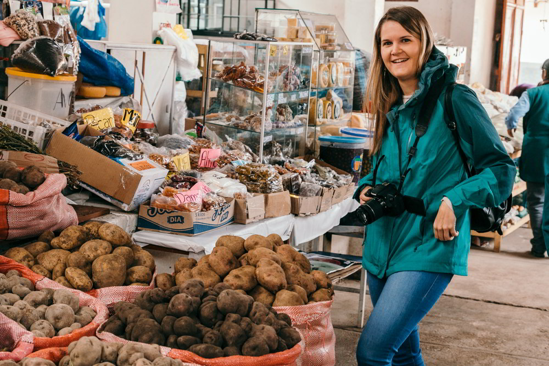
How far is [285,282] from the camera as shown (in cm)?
226

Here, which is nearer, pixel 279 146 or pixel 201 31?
pixel 279 146

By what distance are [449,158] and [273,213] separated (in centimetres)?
145

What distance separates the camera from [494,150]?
2064 millimetres

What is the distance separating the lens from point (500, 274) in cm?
572

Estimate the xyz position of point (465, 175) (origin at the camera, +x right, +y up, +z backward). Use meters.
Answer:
(0.69, 0.03, -2.18)

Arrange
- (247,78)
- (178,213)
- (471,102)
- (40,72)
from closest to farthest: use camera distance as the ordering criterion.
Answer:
1. (471,102)
2. (178,213)
3. (40,72)
4. (247,78)

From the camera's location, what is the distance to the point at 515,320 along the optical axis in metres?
4.55

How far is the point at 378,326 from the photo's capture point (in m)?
2.16

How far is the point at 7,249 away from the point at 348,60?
151 inches

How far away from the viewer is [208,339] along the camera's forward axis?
70.9 inches

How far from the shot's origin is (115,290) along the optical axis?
7.27ft

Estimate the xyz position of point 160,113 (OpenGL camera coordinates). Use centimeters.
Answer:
(-104, 63, -549)

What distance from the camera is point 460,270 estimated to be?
2162mm

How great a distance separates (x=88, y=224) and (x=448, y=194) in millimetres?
1480

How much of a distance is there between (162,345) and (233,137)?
286 cm

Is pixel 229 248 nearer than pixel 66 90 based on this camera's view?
Yes

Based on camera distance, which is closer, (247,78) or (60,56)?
(60,56)

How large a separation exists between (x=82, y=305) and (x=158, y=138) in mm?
2147

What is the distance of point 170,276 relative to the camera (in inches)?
92.0

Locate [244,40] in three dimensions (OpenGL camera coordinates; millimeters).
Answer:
(-224, 1043, -4422)

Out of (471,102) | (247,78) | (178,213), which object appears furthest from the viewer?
(247,78)

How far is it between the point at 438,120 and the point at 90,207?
1.74 m
